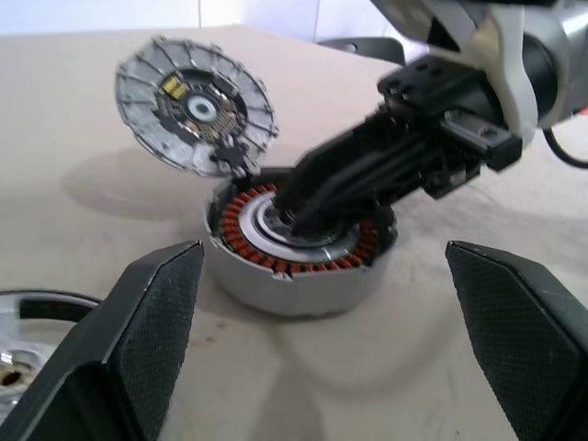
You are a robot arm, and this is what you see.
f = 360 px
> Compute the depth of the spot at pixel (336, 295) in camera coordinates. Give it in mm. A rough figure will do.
Approx. 155 millimeters.
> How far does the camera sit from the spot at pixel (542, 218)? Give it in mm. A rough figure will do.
Approx. 250 millimeters.
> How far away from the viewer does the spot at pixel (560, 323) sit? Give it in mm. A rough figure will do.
Approx. 61 millimeters.
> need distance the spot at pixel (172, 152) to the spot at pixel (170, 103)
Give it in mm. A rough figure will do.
Approx. 27 millimeters.
